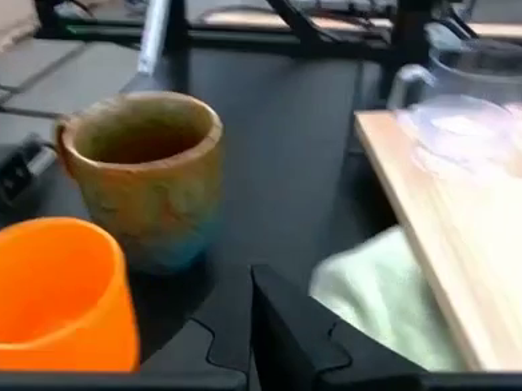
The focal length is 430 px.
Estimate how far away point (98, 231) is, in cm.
23.7
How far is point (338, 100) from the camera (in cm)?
55.3
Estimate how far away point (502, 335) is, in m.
0.230
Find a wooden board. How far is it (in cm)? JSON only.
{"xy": [519, 231], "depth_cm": 29.0}
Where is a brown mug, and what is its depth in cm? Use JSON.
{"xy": [140, 143], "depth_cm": 33.3}
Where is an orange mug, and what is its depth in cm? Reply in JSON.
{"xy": [34, 303], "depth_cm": 27.1}
